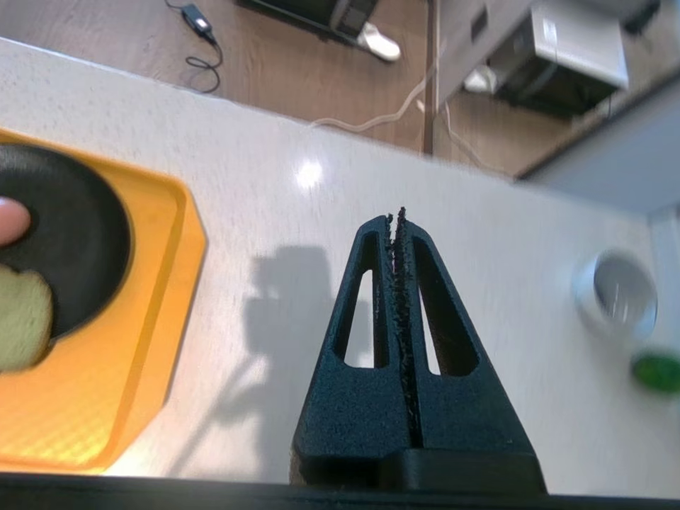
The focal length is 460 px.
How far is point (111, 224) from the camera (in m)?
0.452
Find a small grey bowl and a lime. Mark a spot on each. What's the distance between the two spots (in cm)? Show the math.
Small grey bowl: at (618, 292), depth ≈ 64.4 cm
Lime: at (662, 373), depth ≈ 60.4 cm
Offset in the image plane ≈ 11.3 cm
Depth offset = 64.4 − 60.4 = 4.0 cm
Straight-line distance = √(offset in the image plane² + depth offset²) = √(11.3² + 4.0²) = 12.0 cm
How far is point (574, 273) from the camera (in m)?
0.655
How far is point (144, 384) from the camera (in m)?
0.422
